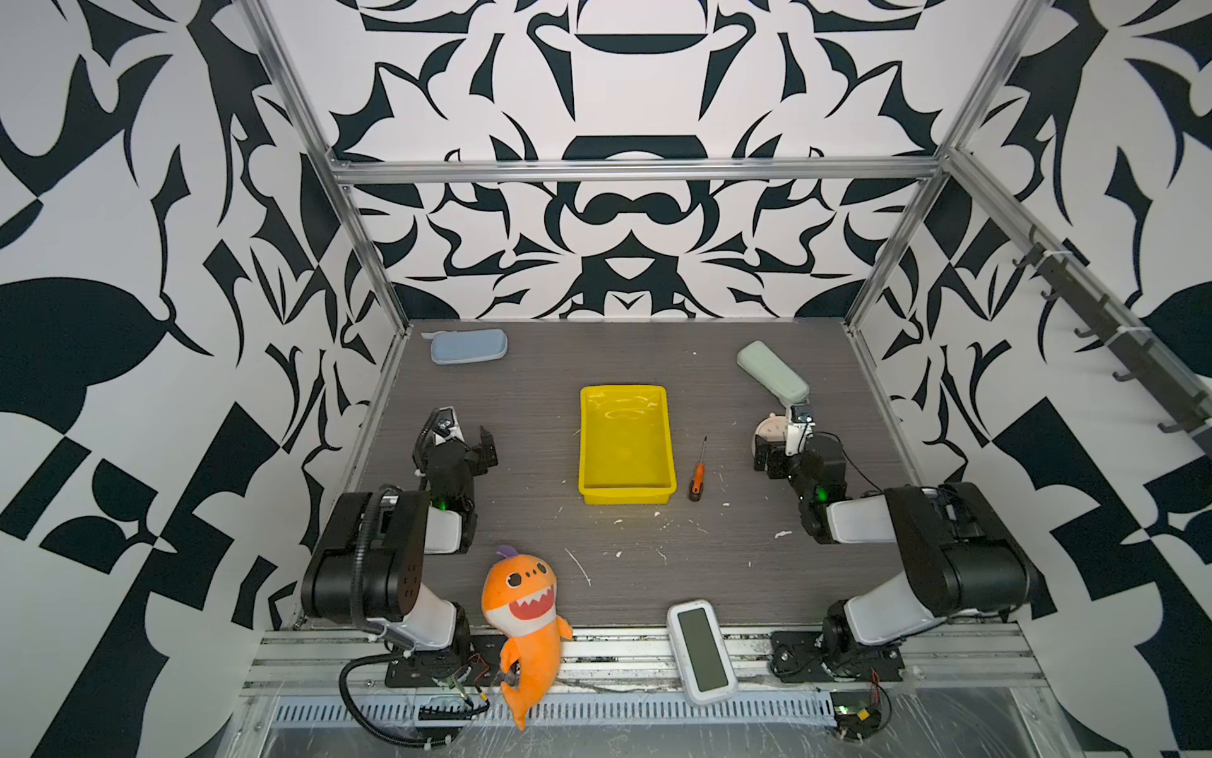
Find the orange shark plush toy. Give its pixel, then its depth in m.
(519, 592), 0.742 m
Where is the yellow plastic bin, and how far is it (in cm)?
(626, 457), 99.2 cm
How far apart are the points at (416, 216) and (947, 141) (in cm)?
107.9
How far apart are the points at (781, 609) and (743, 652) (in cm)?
9.8
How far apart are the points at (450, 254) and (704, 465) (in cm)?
75.3
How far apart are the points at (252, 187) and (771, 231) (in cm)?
99.5
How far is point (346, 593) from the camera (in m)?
0.45
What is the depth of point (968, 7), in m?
0.77
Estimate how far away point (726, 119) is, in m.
0.89
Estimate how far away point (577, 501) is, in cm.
91.6
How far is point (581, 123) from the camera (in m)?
0.90
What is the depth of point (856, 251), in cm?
113.4
